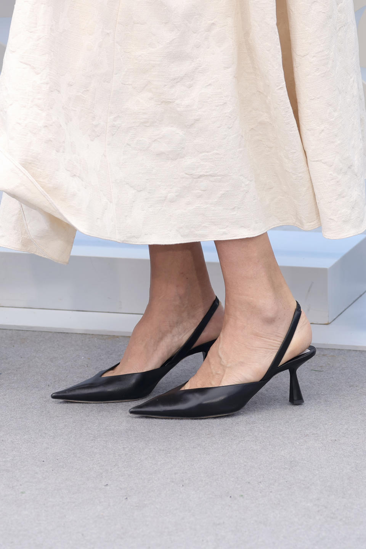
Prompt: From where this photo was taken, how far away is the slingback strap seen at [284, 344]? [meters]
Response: 1.25 m.

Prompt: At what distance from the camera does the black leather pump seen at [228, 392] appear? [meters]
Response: 1.24 m.

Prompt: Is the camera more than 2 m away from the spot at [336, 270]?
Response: no

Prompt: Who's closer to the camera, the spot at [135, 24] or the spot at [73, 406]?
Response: It's the spot at [135, 24].

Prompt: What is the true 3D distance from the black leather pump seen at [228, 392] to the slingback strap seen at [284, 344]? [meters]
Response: I get 0.10 m.

